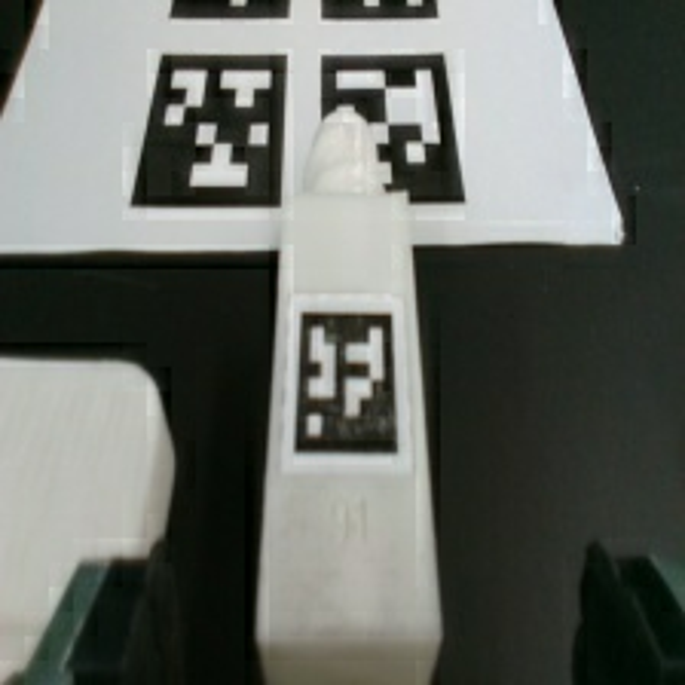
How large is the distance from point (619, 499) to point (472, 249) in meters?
0.058

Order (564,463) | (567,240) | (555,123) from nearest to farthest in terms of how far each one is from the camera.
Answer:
(564,463) → (567,240) → (555,123)

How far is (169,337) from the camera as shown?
5.48 inches

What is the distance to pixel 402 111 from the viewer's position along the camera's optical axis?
0.179m

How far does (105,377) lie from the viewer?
0.107 metres

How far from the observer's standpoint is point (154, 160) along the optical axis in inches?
6.56

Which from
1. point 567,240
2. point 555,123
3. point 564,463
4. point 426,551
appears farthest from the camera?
point 555,123

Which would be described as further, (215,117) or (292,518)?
(215,117)

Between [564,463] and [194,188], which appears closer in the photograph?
[564,463]

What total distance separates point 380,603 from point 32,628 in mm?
63

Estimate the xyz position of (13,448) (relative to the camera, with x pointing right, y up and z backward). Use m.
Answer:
(-0.069, -0.013, -0.100)

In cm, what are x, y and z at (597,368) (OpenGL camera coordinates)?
(7.1, -0.5, -13.8)

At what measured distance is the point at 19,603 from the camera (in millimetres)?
88

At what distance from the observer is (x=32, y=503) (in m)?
0.096

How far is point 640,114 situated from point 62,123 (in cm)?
21.1

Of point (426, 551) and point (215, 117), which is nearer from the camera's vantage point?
point (426, 551)

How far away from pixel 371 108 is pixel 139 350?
3.71 inches

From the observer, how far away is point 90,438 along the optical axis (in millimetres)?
102

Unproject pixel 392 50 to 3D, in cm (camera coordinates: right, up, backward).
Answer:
(1.8, 6.4, -19.3)

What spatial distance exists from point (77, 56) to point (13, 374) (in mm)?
108

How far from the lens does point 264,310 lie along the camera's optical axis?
144 mm

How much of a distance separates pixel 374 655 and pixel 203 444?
0.213 ft

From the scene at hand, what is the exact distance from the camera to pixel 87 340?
0.453 feet
